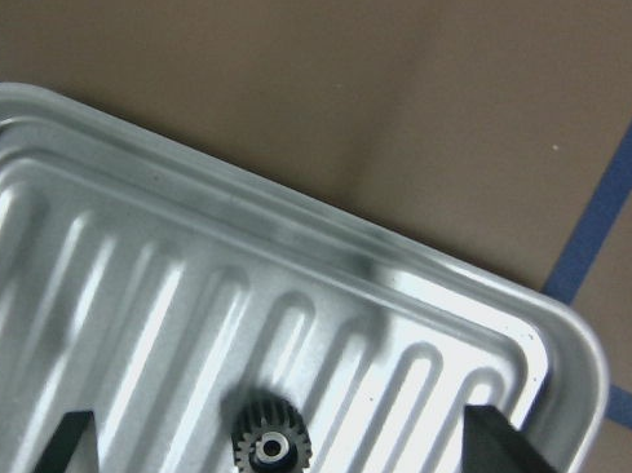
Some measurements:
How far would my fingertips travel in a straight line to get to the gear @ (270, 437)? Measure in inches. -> 0.3in
